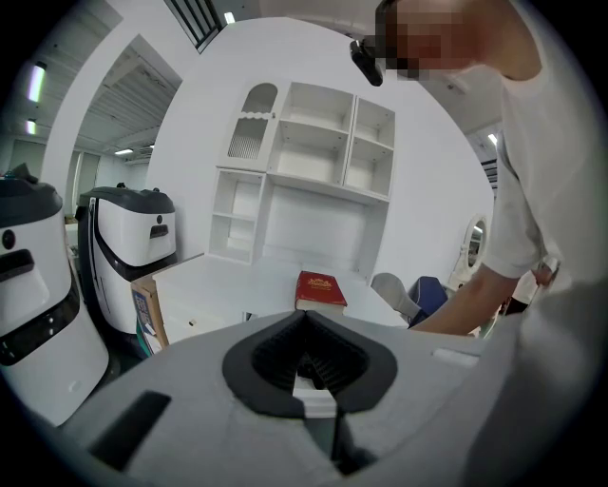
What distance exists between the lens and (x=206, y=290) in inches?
17.86

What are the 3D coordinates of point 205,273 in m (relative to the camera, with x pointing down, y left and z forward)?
(0.144, 0.444, 0.562)

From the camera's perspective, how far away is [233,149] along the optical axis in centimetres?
66.2

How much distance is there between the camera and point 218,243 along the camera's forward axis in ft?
2.786

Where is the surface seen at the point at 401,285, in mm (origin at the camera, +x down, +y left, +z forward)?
(365, -791, 1021)

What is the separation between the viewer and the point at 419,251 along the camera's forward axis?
105.5cm

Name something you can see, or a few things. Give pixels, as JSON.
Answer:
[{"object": "white machine", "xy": [129, 239]}]

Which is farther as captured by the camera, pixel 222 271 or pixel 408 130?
pixel 408 130

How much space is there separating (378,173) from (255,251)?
944mm

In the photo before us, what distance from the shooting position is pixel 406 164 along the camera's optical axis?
3.065 feet

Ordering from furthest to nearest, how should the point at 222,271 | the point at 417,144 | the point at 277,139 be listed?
the point at 417,144 > the point at 277,139 > the point at 222,271

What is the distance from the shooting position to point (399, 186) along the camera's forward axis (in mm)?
961

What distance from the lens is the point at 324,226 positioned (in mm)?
994

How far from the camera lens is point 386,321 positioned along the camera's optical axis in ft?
1.592

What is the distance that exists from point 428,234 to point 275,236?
1299 millimetres

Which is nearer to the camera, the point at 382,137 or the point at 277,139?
the point at 277,139

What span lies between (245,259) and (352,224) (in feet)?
2.477

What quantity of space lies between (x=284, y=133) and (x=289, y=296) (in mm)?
936
